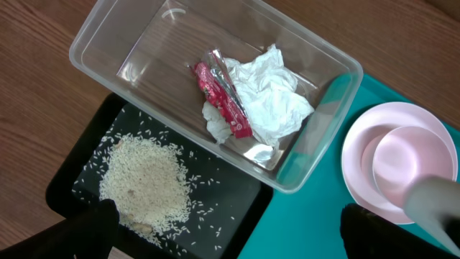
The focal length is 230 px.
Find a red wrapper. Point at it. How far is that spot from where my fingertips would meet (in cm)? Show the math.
Where the fingertips would meet: at (228, 213), depth ≈ 9.5 cm
Red wrapper: at (216, 85), depth ≈ 32.4 cm
Forward = object depth - fingertip depth = 32.4 - 9.5 = 22.9 cm
Right of the fingertips ≈ -1.9 cm
Down from the fingertips ≈ -9.5 cm
Total distance = √(forward² + right² + down²) = √(22.9² + (-1.9)² + (-9.5)²) = 24.9 cm
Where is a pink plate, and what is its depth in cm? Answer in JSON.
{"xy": [392, 115], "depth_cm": 37.2}
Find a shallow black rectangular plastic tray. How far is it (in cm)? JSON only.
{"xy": [241, 195], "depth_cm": 36.2}
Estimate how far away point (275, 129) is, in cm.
35.1
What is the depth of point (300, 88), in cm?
37.7
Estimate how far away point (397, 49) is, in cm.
39.8
